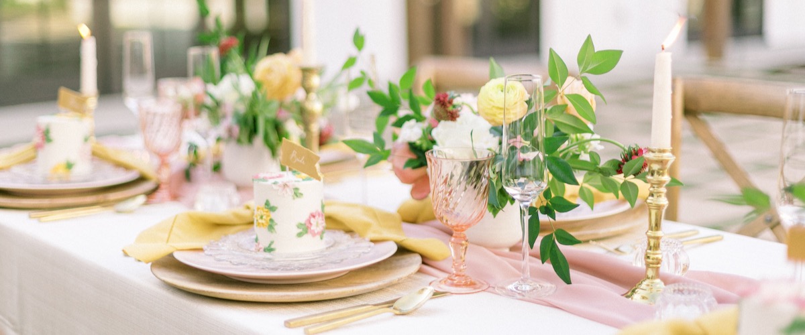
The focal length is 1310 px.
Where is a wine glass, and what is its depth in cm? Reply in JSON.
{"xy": [524, 168], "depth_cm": 149.5}
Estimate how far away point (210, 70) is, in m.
2.25
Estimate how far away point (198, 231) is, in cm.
174.3
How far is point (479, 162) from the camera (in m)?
1.52
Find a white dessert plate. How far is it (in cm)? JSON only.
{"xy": [287, 265], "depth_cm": 157.1}
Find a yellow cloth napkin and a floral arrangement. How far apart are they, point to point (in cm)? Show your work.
Yellow cloth napkin: at (241, 220), depth ~ 178.2 cm
Floral arrangement: at (486, 135), depth ~ 163.6 cm
Offset across the image ~ 34.1 cm
Depth offset = 178.2 - 163.6 = 14.6 cm
Straight-line distance = sqrt(offset across the image**2 + depth offset**2) = sqrt(34.1**2 + 14.6**2) = 37.1 cm
